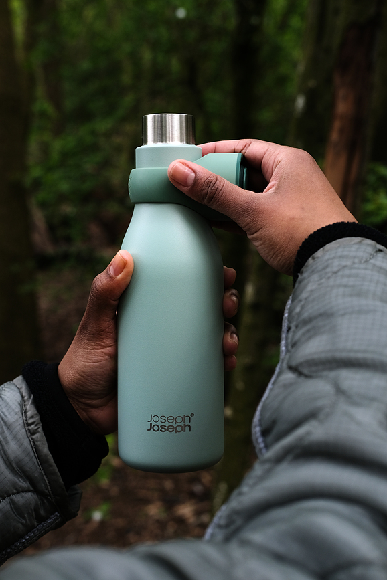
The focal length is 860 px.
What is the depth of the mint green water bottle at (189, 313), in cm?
57.3
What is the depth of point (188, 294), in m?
0.537
